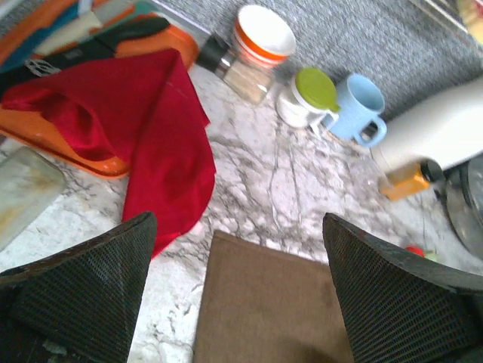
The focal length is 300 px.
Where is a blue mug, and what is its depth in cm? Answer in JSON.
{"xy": [361, 113], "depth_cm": 53.5}
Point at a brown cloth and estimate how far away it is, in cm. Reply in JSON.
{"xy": [270, 309], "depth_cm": 41.0}
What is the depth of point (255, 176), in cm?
48.4
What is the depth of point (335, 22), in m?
0.54
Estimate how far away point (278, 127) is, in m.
0.55
